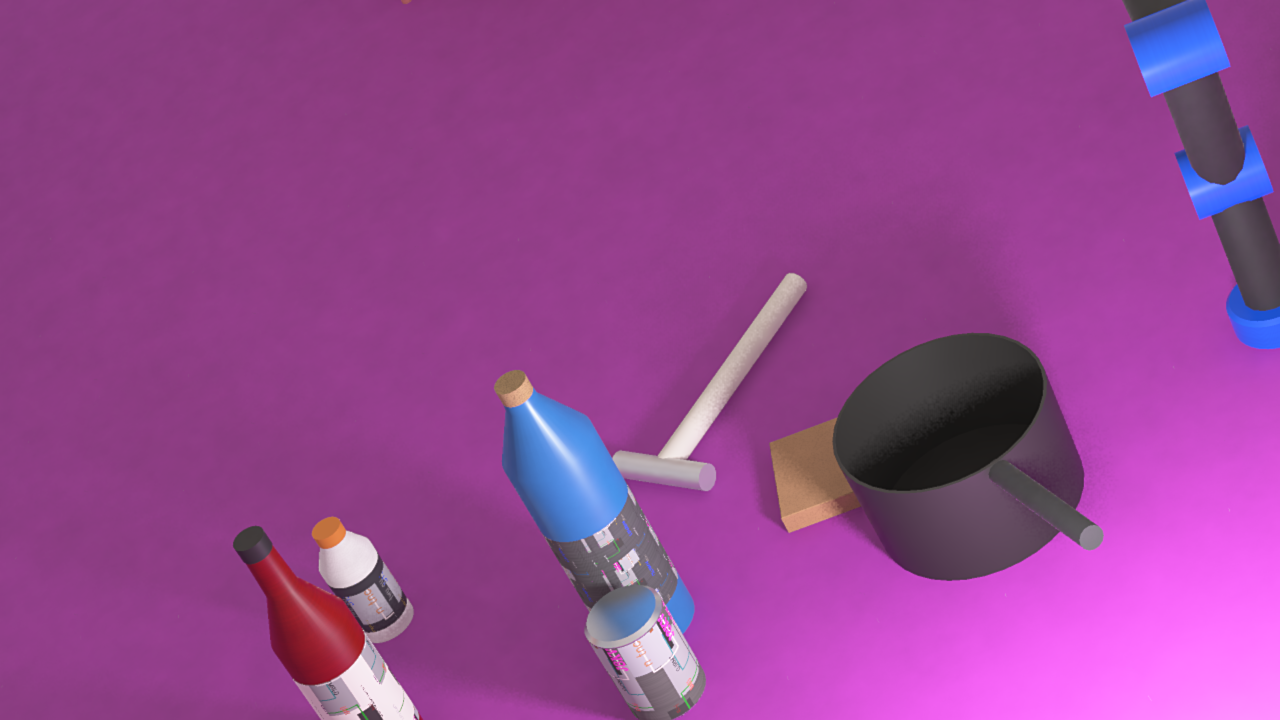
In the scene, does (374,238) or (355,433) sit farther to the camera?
(374,238)

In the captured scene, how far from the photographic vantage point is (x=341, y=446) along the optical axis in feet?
10.551

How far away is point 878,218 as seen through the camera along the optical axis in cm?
312.7

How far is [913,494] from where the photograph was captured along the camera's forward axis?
261.6 cm

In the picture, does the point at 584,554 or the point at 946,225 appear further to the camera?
the point at 946,225

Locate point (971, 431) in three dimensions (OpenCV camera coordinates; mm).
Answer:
(307, 66, 2817)

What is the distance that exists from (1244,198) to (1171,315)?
21.3 centimetres

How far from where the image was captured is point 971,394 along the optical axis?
279.0cm

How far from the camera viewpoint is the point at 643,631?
263.6 cm

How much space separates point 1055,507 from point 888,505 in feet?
0.631

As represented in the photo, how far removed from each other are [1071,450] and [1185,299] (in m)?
0.239

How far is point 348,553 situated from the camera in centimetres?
289.0

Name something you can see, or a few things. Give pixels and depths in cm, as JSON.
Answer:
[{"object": "pot", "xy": [948, 438], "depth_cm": 282.0}, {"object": "bottle", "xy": [582, 500], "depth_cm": 266.2}]

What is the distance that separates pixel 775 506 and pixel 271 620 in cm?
49.6

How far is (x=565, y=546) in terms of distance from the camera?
8.849 ft

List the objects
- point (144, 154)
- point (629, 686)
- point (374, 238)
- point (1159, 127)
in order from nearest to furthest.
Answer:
point (629, 686) < point (1159, 127) < point (374, 238) < point (144, 154)

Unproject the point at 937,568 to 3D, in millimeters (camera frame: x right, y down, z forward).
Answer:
(262, 184, 2681)

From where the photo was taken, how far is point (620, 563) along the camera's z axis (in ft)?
8.890
